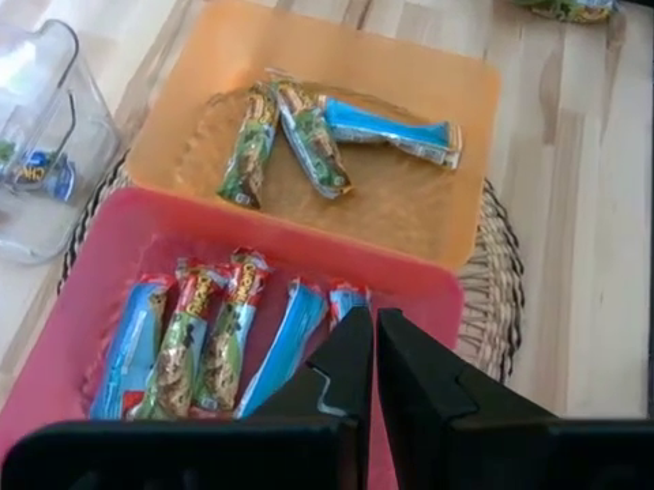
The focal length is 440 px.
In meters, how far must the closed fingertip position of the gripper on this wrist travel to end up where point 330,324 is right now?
0.224

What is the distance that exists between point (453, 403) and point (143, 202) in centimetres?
30.0

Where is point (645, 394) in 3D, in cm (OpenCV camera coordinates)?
(25.4, 11.9, 34.4)

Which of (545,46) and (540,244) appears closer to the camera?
(540,244)

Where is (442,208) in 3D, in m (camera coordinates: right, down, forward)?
(0.101, -0.032, 0.388)

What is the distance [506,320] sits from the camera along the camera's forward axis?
14.04 inches

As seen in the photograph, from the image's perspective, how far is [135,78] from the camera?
42.7 centimetres

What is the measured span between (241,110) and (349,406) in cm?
39.1

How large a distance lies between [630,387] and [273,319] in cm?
28.9

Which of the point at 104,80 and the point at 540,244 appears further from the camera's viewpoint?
the point at 104,80

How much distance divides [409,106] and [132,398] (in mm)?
341

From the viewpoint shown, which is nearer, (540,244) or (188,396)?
(188,396)

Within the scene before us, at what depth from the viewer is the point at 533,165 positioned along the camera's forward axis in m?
0.413

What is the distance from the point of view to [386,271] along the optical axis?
0.314 m

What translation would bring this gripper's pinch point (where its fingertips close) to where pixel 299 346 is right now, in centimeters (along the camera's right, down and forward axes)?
(-3.2, 5.3, 20.8)

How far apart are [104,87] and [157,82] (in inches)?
1.96

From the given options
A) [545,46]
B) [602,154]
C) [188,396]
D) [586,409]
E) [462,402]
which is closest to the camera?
[462,402]

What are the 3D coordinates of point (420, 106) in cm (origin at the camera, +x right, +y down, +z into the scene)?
(9.0, -13.3, 42.4)

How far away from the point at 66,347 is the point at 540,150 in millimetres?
428

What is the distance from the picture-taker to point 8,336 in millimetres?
339

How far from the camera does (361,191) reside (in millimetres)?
390

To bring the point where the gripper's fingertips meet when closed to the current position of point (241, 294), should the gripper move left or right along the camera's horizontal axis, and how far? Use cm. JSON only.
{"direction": "left", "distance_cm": 7.4}

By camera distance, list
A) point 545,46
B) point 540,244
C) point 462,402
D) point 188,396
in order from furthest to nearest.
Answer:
point 545,46
point 540,244
point 188,396
point 462,402

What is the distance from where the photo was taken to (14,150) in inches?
14.57

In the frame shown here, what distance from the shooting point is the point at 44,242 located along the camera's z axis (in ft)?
1.193

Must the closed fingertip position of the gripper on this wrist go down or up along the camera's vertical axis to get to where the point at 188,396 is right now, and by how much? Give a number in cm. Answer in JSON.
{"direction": "down", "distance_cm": 8.4}

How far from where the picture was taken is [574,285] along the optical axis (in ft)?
1.225
